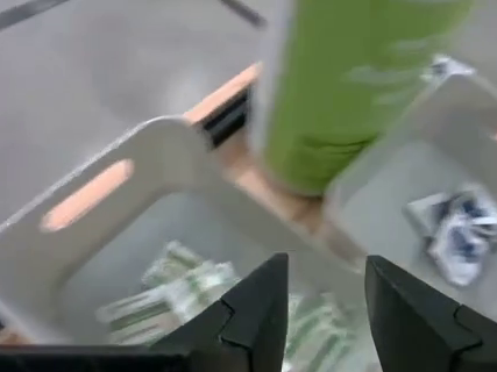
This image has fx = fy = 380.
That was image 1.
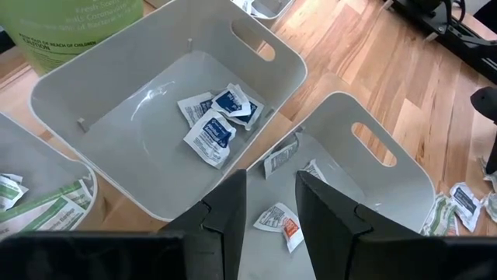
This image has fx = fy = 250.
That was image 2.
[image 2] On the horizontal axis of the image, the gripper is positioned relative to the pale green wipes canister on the right.
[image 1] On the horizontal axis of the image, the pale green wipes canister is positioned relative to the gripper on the right.
